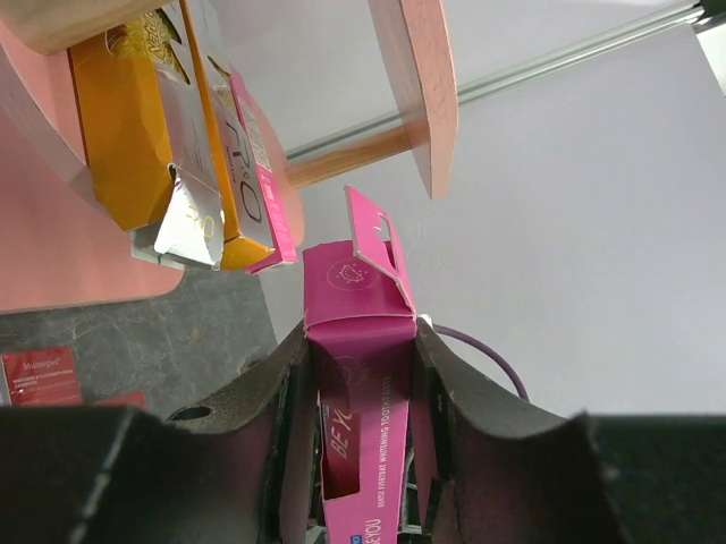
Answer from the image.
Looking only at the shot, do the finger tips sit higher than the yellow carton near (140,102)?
No.
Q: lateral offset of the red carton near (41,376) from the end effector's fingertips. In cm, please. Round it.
Approximately 23 cm left.
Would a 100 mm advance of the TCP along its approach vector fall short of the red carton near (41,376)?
no
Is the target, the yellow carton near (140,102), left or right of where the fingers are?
Pretty sure it's left.
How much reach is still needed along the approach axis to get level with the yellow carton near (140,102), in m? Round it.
0.10 m from the fingertips.
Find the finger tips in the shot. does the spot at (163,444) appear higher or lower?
The spot at (163,444) is lower in the shot.
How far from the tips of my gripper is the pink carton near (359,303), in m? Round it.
That's about 0.03 m.
